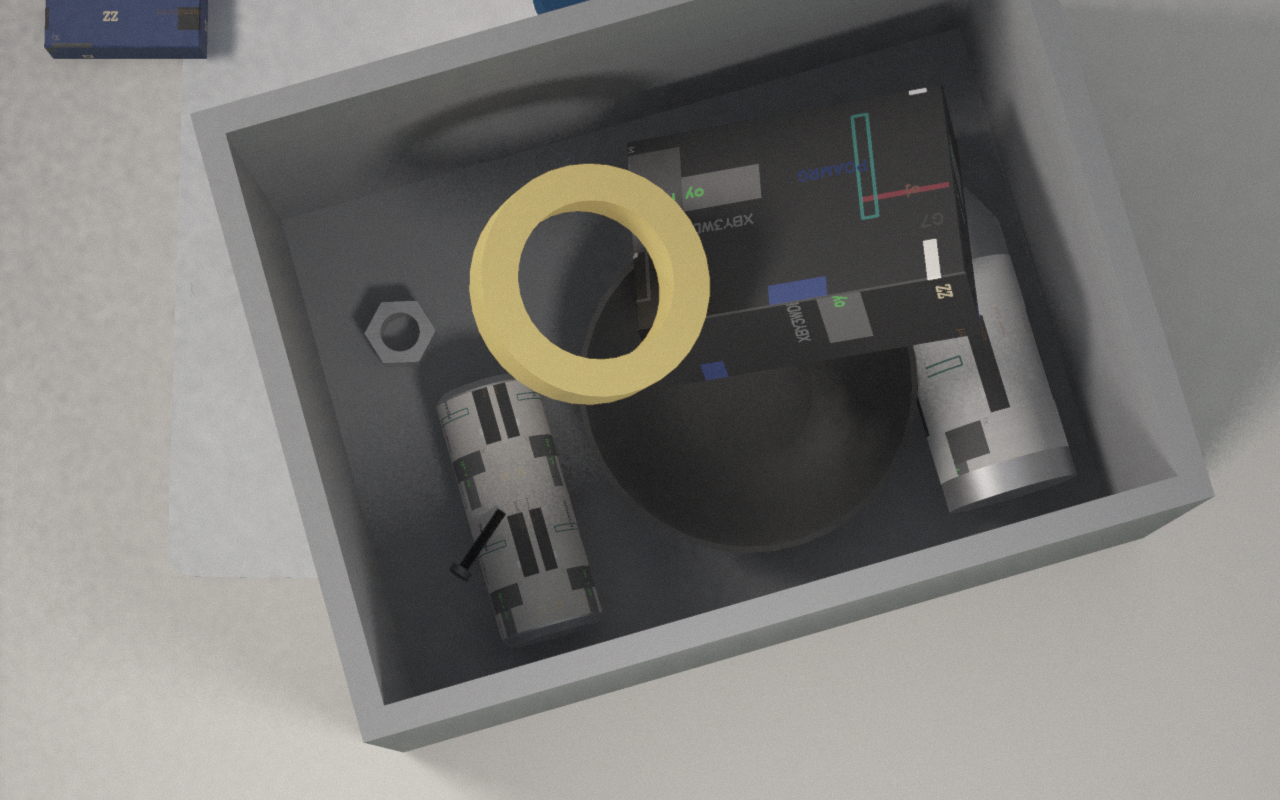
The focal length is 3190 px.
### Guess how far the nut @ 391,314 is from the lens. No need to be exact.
approximately 1.7m

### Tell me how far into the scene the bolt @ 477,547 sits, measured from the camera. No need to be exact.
approximately 1.6m

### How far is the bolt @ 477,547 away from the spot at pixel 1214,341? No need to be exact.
approximately 0.4m

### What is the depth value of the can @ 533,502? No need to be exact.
approximately 1.6m

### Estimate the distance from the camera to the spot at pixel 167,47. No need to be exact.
approximately 1.7m

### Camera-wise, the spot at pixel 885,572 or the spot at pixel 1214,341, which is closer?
the spot at pixel 885,572

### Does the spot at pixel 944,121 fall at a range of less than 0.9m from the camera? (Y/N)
N

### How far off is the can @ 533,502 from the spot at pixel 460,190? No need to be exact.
approximately 0.2m

